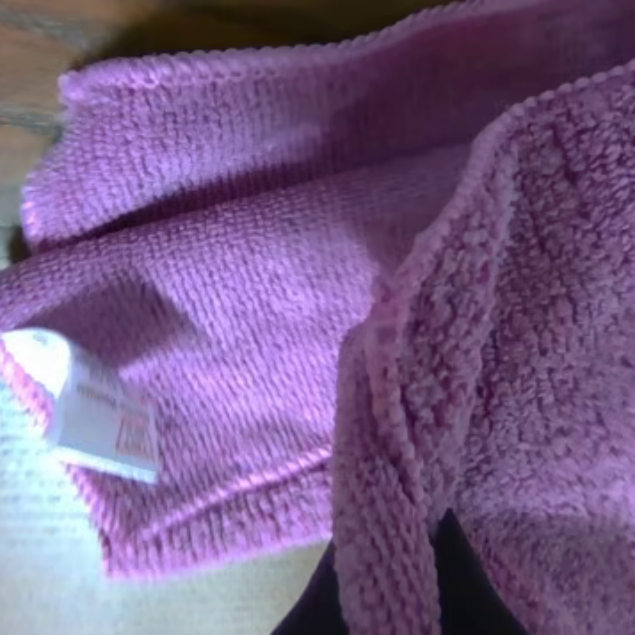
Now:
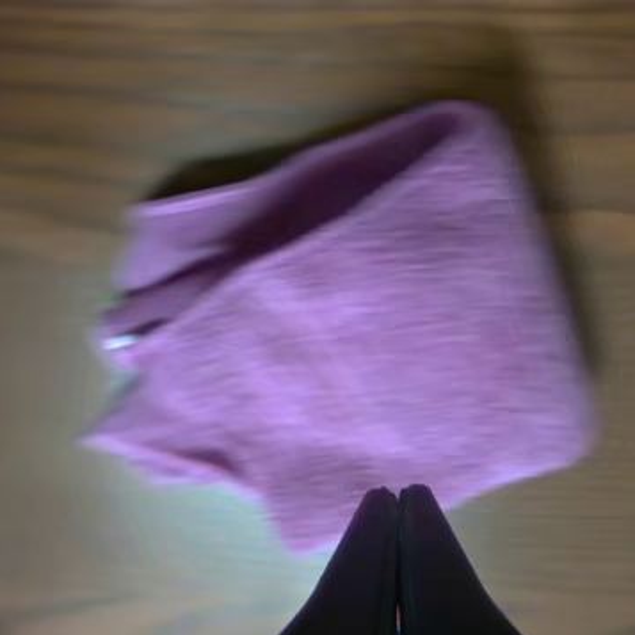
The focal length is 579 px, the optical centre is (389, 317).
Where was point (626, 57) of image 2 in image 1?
out of view
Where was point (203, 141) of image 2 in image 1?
out of view
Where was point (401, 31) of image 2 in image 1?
out of view
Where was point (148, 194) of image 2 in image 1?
[94, 60]
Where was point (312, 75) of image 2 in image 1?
out of view
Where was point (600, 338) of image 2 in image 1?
out of view
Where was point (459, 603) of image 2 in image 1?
on the gripper
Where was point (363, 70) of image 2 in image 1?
out of view
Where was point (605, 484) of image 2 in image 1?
out of view
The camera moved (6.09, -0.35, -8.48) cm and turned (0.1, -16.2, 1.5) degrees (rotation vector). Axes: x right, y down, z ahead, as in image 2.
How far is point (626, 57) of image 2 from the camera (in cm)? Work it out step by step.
Same point in image 1: out of view, so can't triangulate
Depth by eye ≈ 17.8 cm
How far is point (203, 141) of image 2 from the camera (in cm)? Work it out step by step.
Same point in image 1: out of view, so can't triangulate
Depth by eye ≈ 19.4 cm
